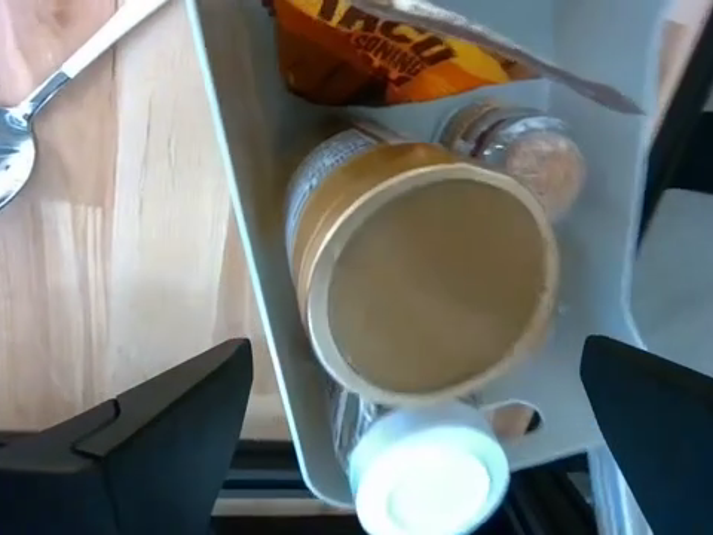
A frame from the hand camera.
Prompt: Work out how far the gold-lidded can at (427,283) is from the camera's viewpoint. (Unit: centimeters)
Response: 11.6

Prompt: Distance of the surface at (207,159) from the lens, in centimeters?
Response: 19.3

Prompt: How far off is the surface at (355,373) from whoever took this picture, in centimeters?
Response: 12.0

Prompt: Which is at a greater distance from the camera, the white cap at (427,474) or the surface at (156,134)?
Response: surface at (156,134)

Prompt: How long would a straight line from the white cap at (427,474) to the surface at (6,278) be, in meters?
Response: 0.182

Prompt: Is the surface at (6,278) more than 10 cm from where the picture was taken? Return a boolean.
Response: true

